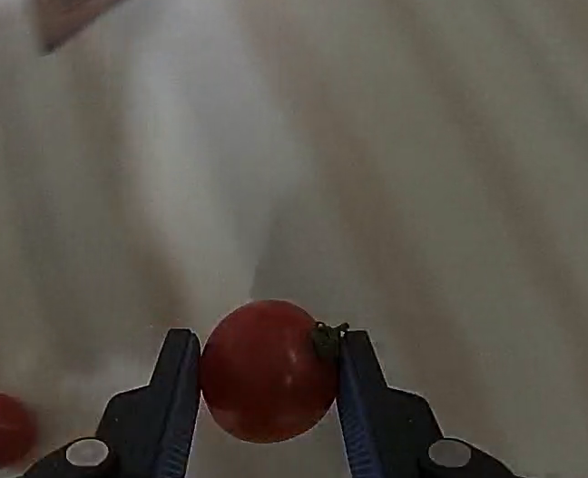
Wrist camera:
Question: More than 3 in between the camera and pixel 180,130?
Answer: yes

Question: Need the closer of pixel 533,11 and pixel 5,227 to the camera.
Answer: pixel 533,11

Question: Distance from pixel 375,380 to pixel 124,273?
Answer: approx. 3.4 in

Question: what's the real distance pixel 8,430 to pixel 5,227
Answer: approx. 2.7 in

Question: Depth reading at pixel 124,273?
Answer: approx. 6.1 in

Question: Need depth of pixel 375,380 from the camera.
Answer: approx. 3.9 in

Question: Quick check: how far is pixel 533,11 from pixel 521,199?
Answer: approx. 2.0 in

